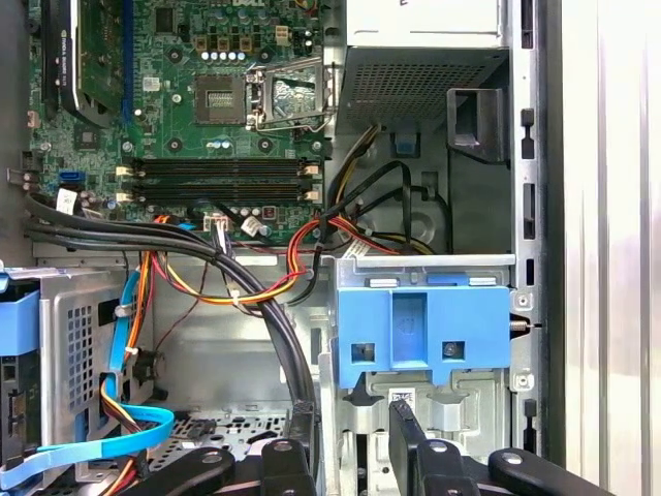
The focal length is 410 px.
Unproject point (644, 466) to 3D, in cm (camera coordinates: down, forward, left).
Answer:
(19.8, 37.4, -29.1)

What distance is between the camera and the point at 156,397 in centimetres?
35.1

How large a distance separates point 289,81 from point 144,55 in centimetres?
12.4

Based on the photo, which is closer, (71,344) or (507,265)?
(507,265)

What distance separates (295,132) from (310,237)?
8.7 centimetres

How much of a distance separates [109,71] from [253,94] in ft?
0.353

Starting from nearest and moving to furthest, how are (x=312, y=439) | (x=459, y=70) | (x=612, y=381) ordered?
1. (x=312, y=439)
2. (x=459, y=70)
3. (x=612, y=381)

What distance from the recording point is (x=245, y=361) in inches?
14.08

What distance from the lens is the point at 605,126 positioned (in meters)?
0.369

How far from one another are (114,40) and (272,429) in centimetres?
32.6

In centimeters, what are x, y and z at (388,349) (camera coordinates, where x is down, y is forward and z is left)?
(4.5, 18.9, -2.7)

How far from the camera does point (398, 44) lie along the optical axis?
202 millimetres

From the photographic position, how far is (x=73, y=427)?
0.761ft

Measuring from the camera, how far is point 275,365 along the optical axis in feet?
1.177

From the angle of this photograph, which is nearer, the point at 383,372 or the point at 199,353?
the point at 383,372

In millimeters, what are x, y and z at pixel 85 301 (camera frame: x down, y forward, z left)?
(29, 245, 149)

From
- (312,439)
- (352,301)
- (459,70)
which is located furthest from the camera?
(459,70)

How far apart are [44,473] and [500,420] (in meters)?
0.234

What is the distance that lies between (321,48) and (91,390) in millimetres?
305

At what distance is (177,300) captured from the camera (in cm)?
35.4

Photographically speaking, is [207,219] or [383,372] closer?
[383,372]

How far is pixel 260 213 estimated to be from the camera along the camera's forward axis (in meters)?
0.335

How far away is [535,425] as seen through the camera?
19.6 cm
